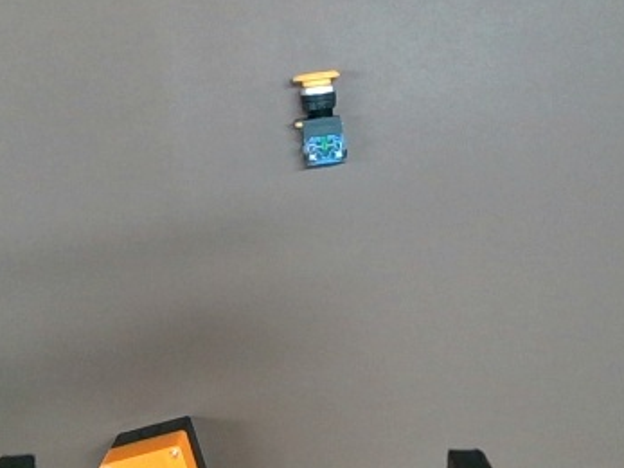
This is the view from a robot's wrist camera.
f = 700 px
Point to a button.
(320, 119)
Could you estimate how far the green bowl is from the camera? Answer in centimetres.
I can't see the green bowl here.
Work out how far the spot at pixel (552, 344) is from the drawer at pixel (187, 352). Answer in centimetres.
I can't find the drawer in this picture.
